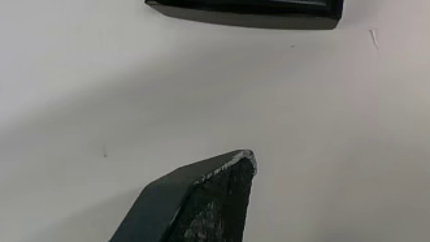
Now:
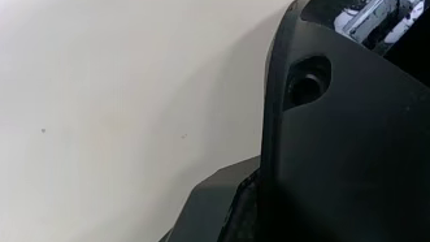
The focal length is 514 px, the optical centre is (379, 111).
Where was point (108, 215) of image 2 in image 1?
out of view
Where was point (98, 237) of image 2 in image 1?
out of view
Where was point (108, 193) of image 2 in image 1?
out of view
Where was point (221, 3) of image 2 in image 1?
out of view
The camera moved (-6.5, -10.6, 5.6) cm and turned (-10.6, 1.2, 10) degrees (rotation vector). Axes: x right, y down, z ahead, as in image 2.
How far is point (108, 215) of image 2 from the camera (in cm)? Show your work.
Same point in image 1: out of view, so can't triangulate
Depth by eye ≈ 10.4 cm
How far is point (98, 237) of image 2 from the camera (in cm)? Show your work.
Same point in image 1: out of view, so can't triangulate
Depth by eye ≈ 10.2 cm
